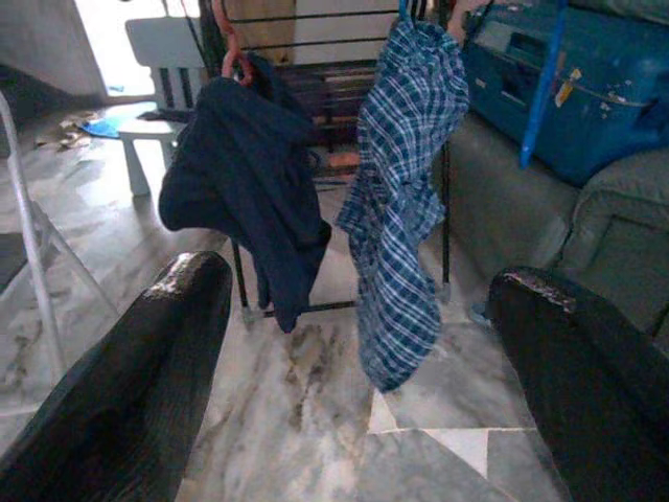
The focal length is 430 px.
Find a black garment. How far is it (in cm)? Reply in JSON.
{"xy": [237, 180], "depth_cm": 45.7}
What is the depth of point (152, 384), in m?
0.06
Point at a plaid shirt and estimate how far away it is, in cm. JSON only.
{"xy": [414, 107], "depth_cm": 45.2}
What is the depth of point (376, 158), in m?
0.48
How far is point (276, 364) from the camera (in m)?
1.04
